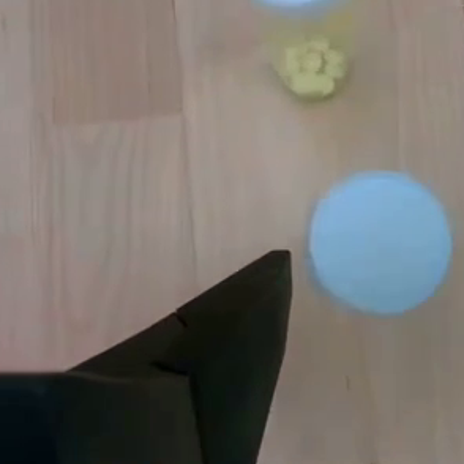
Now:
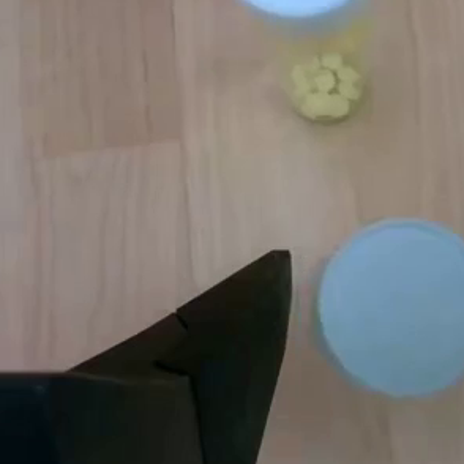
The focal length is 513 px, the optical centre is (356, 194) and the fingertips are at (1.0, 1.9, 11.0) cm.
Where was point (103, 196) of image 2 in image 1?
[110, 163]
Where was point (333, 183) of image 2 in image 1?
[320, 155]
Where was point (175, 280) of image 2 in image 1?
[177, 245]
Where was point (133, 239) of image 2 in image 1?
[138, 206]
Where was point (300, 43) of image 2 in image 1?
[292, 27]
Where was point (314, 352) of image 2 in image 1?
[312, 295]
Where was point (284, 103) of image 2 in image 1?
[276, 81]
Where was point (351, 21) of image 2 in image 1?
[338, 9]
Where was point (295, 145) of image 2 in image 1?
[285, 121]
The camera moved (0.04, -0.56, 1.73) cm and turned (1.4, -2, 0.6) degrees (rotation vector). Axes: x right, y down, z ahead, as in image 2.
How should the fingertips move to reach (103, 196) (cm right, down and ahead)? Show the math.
Same point in image 1: (110, 163)
Lens distortion: small
Without the rotation = (110, 163) rotated by (-1.4, 2, -0.6) degrees = (132, 178)
Shift in x = 132 − 103 = 29 px
Pixels from centre = 132 − 356 = -224 px
Depth = (focal length × move right − pixels from centre × move ahead) / shift = (513 × 0.04 − (-224) × 1.73) / 29 = (20.52 − (-387.52)) / 29 = 408.04 / 29 = 14.1 cm
Right of the camera = (x − centre x) × depth / focal length = (103 − 356) × 14.1 / 513 = -7.0 cm
Down from the camera = (y − centre y) × depth / focal length = (196 − 194) × 14.1 / 513 = 0.1 cm
Offset = (right, down, depth) − fingertips = (-7.0, 0.1, 14.1) − (1.0, 1.9, 11.0) = (-8.0, -1.8, 3.1) cm
Is that point where the fingertips would close? no
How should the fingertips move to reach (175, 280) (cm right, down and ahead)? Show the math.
Same point in image 1: (177, 245)
Lens distortion: small
Without the rotation = (177, 245) rotated by (-1.4, 2, -0.6) degrees = (197, 259)
Shift in x = 197 − 175 = 22 px
Pixels from centre = 197 − 356 = -159 px
Depth = (focal length × move right − pixels from centre × move ahead) / shift = (513 × 0.04 − (-159) × 1.73) / 22 = (20.52 − (-275.07)) / 22 = 295.59 / 22 = 13.4 cm
Right of the camera = (x − centre x) × depth / focal length = (175 − 356) × 13.4 / 513 = -4.7 cm
Down from the camera = (y − centre y) × depth / focal length = (280 − 194) × 13.4 / 513 = 2.2 cm
Offset = (right, down, depth) − fingertips = (-4.7, 2.2, 13.4) − (1.0, 1.9, 11.0) = (-5.7, 0.3, 2.4) cm
Is that point where the fingertips would close? no
